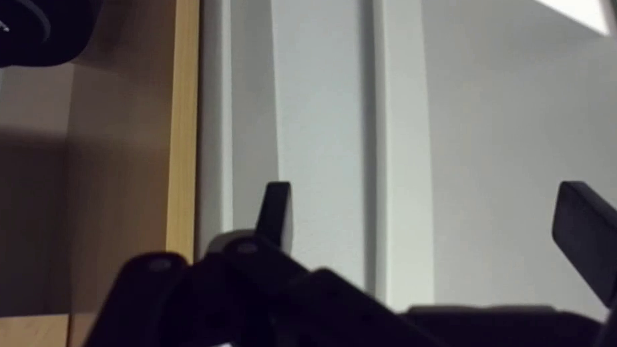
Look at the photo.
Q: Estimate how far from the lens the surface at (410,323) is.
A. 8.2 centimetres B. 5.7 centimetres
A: A.
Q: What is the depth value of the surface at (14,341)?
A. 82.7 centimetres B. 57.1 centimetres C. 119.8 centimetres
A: B.
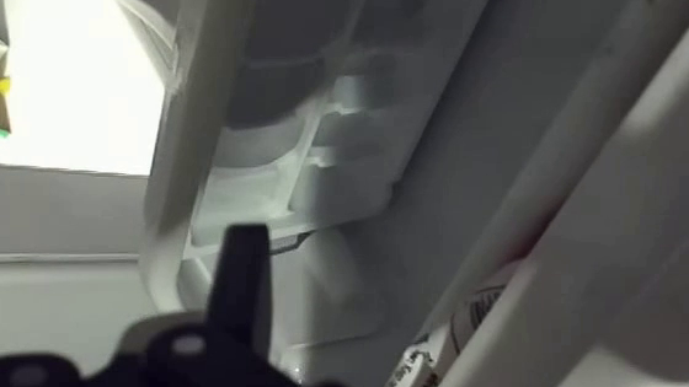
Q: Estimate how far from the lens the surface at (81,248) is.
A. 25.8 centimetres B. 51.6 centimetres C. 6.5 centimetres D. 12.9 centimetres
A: B.
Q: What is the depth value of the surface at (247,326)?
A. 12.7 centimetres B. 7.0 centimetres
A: A.
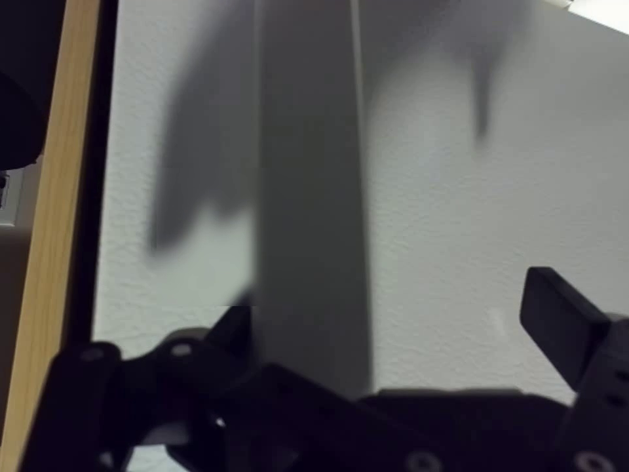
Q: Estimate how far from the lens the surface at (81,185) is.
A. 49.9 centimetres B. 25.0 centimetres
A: B.
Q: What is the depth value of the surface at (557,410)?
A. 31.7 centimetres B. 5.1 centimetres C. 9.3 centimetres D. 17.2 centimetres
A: C.
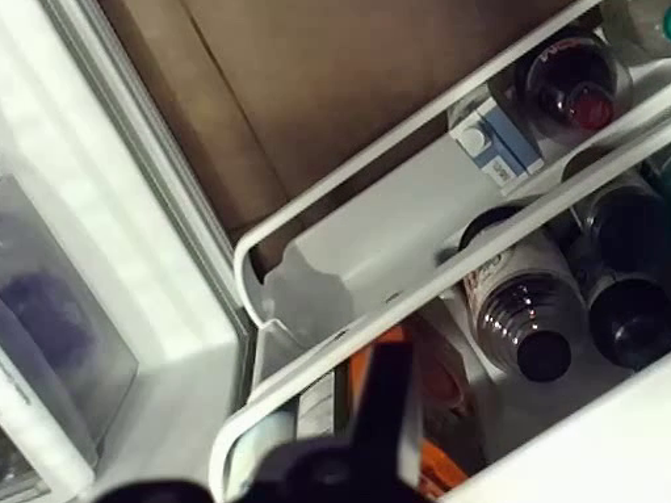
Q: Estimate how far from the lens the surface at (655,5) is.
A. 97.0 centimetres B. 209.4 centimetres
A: A.
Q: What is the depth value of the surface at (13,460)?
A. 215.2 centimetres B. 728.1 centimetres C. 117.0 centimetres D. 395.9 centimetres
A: C.
